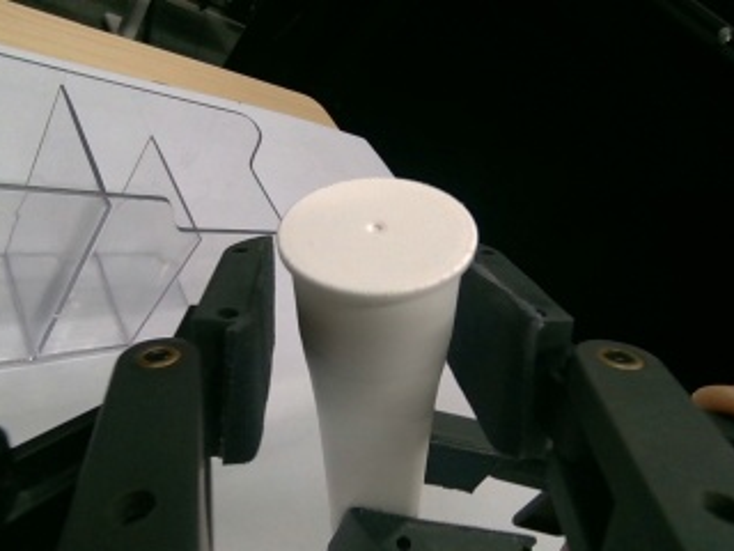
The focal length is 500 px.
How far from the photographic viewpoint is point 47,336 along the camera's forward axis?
18.7 cm

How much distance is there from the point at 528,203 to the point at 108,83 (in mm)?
871

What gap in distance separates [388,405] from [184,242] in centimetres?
12.0

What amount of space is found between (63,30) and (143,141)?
0.279 meters

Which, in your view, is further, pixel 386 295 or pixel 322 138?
pixel 322 138

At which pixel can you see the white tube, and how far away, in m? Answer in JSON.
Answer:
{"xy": [377, 345], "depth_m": 0.082}

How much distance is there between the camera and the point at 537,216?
94.6 centimetres

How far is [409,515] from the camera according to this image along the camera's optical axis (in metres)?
0.111

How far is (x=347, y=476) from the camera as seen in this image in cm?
10.2

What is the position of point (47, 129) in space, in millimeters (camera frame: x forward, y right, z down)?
(172, -117, -54)

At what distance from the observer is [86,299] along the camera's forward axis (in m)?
0.179

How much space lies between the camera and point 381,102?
1.098 m

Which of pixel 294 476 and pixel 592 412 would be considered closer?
pixel 592 412

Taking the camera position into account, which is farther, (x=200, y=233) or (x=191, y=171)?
(x=191, y=171)

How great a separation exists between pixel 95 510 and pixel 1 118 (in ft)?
0.569

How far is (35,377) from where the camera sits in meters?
0.194

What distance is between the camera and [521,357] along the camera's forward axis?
0.256 feet

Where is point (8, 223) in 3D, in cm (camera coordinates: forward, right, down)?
(13.0, -10.0, -1.4)
